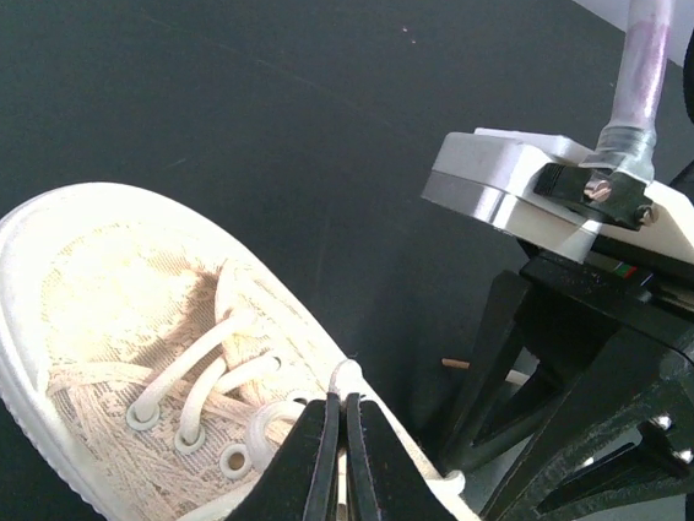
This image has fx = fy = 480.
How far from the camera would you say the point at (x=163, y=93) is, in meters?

0.265 m.

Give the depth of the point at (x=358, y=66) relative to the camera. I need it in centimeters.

33.2 cm.

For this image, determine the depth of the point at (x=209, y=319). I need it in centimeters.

17.4 cm.

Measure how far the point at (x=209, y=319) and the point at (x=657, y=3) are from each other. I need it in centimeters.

16.2 cm.

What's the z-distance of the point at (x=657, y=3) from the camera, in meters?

0.117 m.

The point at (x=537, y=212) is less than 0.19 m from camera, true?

Yes.

